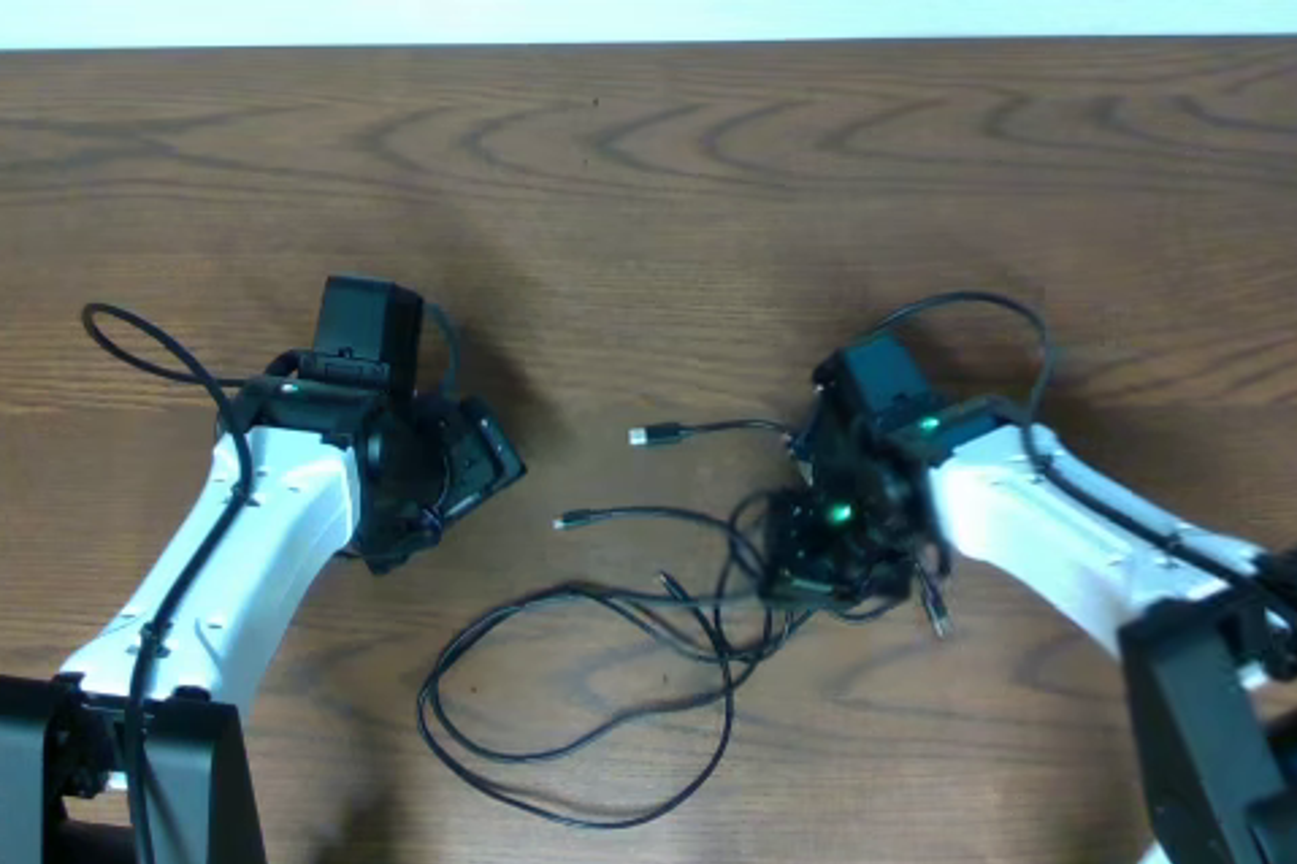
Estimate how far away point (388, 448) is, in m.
0.636
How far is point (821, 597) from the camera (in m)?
0.819
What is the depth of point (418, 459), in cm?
73.2
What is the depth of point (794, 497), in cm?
81.9
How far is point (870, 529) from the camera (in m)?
0.764
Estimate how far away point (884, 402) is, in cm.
72.7
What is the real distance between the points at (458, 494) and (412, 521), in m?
0.034
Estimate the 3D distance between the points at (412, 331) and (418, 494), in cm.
9.9
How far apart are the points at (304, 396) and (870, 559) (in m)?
0.366
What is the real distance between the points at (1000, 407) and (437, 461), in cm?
33.2
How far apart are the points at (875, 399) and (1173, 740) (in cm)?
30.6
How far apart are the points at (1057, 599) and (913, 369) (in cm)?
20.0
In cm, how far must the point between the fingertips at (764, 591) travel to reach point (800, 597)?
8.1
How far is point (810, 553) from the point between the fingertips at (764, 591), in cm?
10.3
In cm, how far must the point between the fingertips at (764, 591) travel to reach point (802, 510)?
10.5
